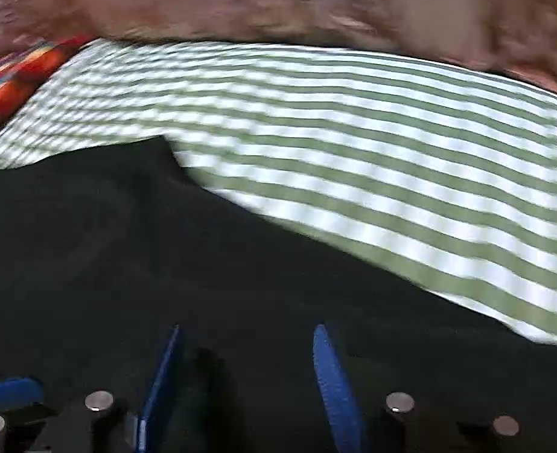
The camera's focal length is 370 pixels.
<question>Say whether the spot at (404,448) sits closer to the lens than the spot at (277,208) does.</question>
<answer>Yes.</answer>
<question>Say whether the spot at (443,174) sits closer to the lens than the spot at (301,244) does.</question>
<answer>No.</answer>
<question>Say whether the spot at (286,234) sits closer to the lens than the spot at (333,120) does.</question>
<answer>Yes.</answer>
